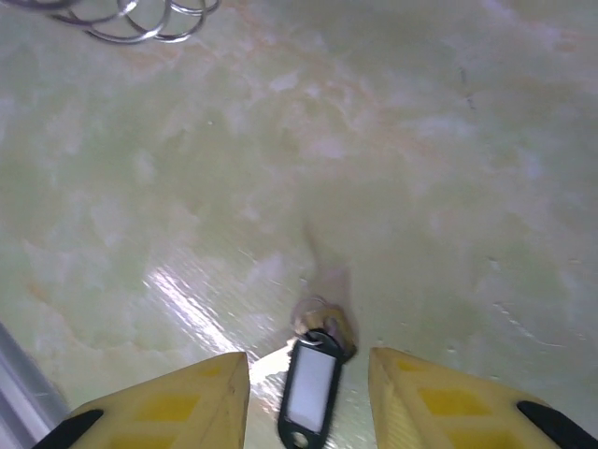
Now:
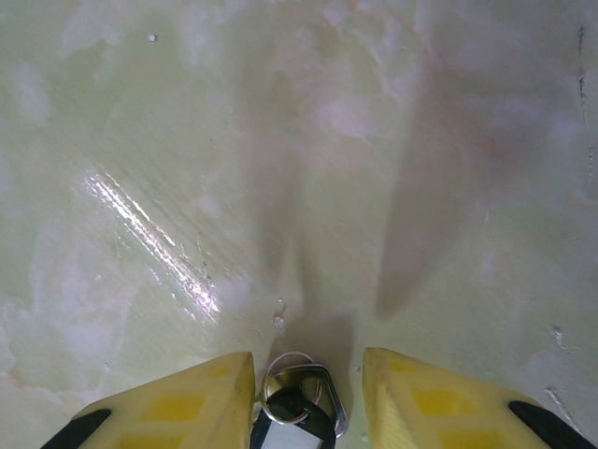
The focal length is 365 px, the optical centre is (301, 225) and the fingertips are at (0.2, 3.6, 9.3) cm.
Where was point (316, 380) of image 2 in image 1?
[330, 317]
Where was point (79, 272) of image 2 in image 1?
[173, 269]
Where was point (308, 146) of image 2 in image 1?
[308, 168]
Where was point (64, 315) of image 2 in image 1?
[164, 298]
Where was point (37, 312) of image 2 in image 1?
[149, 298]
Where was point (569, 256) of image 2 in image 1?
[489, 209]
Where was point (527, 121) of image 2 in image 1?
[441, 129]
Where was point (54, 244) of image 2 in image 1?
[157, 253]
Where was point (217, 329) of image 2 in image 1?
[263, 293]
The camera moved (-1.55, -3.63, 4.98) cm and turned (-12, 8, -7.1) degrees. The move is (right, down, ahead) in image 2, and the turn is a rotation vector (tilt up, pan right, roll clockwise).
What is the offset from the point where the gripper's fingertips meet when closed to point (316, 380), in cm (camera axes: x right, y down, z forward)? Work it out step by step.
Same point in image 1: (330, 317)
Lens distortion: small
Without the rotation = (330, 317) rotated by (12, -8, 7.1) degrees = (272, 238)
Disparity in y = 238 − 380 = -142 px
Pixels from centre = 238 − 225 = 13 px
Depth = (focal length × move down − pixels from centre × move ahead) / disparity = (365 × (-3.63) − 13 × 4.98) / (-142) = (-1324.95 − 64.74) / (-142) = -1389.69 / (-142) = 9.8 cm
Right of the camera = (x − centre x) × depth / focal length = (316 − 301) × 9.8 / 365 = 0.4 cm
Down from the camera = (y − centre y) × depth / focal length = (380 − 225) × 9.8 / 365 = 4.2 cm
From the fingertips = (right, down, depth) − fingertips = (0.4, 4.2, 9.8) − (0.2, 3.6, 9.3) = (0.2, 0.6, 0.5) cm
Is that point where the fingertips would close? yes
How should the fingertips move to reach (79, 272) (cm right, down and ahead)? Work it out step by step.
Same point in image 1: (173, 269)
Lens distortion: small
Without the rotation = (173, 269) rotated by (12, -8, 7.1) degrees = (112, 172)
Disparity in y = 172 − 272 = -100 px
Pixels from centre = 172 − 225 = -53 px
Depth = (focal length × move down − pixels from centre × move ahead) / disparity = (365 × (-3.63) − (-53) × 4.98) / (-100) = (-1324.95 − (-263.94)) / (-100) = -1061.01 / (-100) = 10.6 cm
Right of the camera = (x − centre x) × depth / focal length = (79 − 301) × 10.6 / 365 = -6.4 cm
Down from the camera = (y − centre y) × depth / focal length = (272 − 225) × 10.6 / 365 = 1.4 cm
From the fingertips = (right, down, depth) − fingertips = (-6.4, 1.4, 10.6) − (0.2, 3.6, 9.3) = (-6.6, -2.2, 1.3) cm
Is that point where the fingertips would close? no
